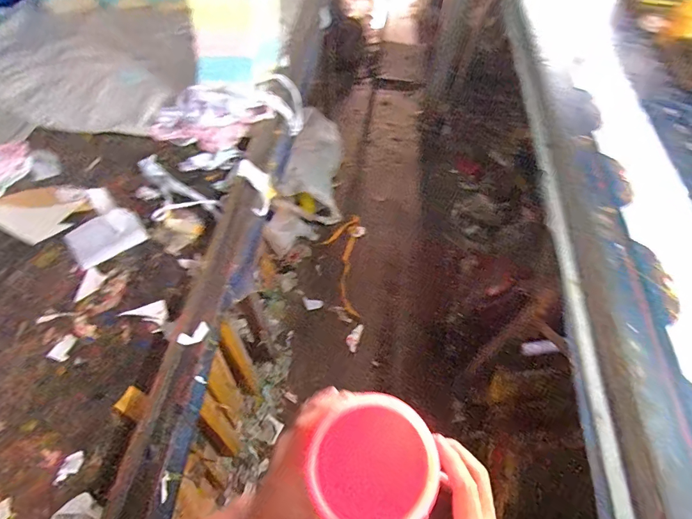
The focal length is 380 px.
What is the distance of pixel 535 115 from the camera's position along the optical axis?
0.996m

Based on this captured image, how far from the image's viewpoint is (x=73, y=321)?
0.599 meters

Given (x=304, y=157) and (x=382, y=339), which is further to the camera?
(x=304, y=157)

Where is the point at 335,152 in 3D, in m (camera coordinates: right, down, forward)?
(-0.053, -0.541, 1.916)

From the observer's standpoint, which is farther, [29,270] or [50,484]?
[29,270]

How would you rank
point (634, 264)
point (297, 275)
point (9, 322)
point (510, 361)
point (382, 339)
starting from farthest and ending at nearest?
point (297, 275)
point (382, 339)
point (510, 361)
point (634, 264)
point (9, 322)

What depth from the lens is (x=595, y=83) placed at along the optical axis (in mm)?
1097

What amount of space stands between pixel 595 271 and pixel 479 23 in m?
1.749

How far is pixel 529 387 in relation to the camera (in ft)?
3.486

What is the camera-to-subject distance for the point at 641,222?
801mm

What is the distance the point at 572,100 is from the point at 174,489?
4.129 ft

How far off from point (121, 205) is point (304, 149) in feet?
3.739

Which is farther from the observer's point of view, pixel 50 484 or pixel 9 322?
pixel 9 322

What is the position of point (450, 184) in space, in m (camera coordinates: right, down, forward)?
(0.562, -0.404, 2.037)

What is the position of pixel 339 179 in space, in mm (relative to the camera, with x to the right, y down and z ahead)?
(-38, -451, 2148)

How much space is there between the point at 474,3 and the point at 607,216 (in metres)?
1.618

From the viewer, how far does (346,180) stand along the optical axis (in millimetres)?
2213

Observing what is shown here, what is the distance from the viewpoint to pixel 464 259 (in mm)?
1870

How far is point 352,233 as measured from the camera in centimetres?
186.3

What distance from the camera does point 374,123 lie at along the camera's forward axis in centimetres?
239.8

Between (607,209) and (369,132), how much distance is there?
174.9 cm

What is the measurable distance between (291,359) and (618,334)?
1128 millimetres

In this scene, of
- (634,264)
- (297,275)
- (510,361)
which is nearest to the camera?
(634,264)
